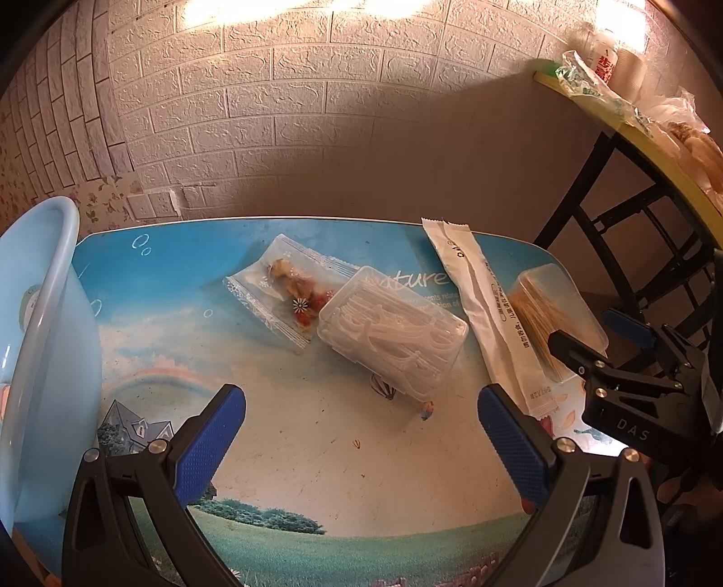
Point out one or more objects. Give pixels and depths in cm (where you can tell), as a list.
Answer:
- small snack packet [287, 289]: 17.6 cm
- pale blue basin [41, 343]
- clear floss-pick box [391, 330]

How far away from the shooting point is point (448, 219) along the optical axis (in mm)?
670

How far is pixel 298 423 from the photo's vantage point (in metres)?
0.138

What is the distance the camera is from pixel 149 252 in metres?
0.194

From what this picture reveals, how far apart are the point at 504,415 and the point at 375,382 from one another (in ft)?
0.281

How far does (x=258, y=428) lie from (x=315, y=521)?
0.194 feet

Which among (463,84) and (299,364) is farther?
(463,84)

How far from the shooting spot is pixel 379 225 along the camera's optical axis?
239 millimetres

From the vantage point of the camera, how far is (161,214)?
0.604 m

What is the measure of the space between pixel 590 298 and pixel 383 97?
1.216 m

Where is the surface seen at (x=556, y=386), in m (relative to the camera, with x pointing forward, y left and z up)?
(0.168, -0.149, -0.062)

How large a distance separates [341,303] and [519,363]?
0.128 metres

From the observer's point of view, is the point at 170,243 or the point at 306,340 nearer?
the point at 306,340

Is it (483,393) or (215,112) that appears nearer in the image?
(483,393)

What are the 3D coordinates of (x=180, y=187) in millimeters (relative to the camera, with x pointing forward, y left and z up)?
(545, 454, 300)

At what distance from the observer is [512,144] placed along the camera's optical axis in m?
0.476

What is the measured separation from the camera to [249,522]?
101 mm

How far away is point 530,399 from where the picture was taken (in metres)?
0.152
